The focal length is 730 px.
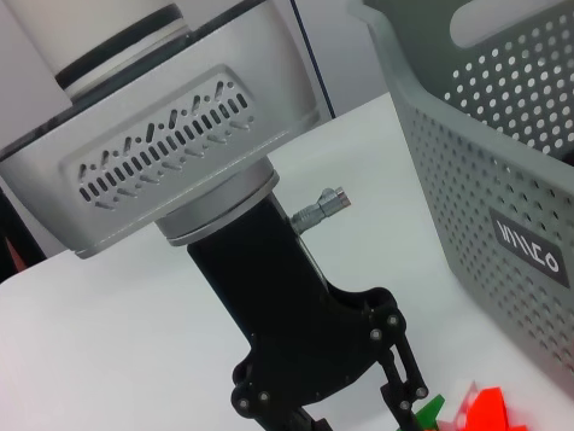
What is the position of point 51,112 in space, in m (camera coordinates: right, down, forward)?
(-0.257, -0.111, 0.815)

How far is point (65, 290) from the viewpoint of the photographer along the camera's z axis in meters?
0.681

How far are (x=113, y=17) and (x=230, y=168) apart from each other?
0.062 meters

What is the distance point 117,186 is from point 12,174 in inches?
1.36

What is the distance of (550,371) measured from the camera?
367 mm

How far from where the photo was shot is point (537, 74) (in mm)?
484

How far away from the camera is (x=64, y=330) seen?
0.623 m

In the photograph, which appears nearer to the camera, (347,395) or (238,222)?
(238,222)

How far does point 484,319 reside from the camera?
0.443 metres

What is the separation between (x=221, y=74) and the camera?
24.2 cm

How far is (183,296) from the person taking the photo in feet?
1.960

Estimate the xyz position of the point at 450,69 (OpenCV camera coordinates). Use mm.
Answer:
(103, -92, 462)

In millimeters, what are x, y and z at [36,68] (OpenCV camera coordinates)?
(-264, -155, 794)

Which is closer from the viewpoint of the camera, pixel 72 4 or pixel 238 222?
pixel 72 4

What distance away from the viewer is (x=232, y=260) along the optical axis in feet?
0.952

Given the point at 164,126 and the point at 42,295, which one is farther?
the point at 42,295

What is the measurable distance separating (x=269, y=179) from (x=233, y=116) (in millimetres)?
43

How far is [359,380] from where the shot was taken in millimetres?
440

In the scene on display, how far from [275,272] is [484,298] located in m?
0.175

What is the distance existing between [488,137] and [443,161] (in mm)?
74

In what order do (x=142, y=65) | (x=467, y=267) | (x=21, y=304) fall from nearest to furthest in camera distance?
(x=142, y=65) → (x=467, y=267) → (x=21, y=304)

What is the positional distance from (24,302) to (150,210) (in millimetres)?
486

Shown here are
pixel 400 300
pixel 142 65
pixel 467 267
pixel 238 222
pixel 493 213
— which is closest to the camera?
pixel 142 65
